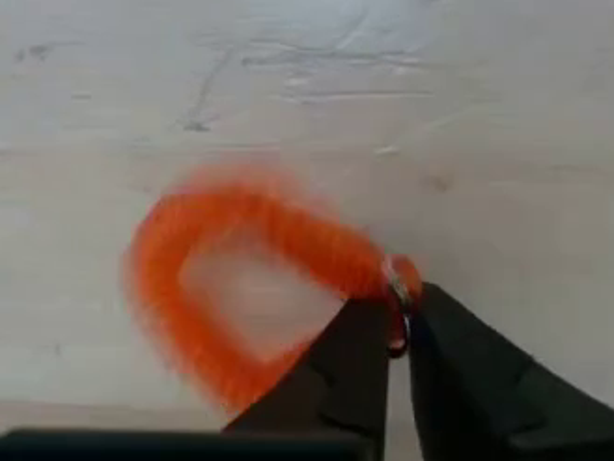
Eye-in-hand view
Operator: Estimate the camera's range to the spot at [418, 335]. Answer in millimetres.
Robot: 91
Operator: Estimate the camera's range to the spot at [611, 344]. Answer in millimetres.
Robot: 108
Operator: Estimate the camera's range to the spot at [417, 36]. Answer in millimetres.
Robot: 108
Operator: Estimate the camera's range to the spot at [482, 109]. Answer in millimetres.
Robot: 107
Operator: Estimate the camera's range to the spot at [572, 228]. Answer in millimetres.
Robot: 107
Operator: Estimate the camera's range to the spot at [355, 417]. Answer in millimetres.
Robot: 61
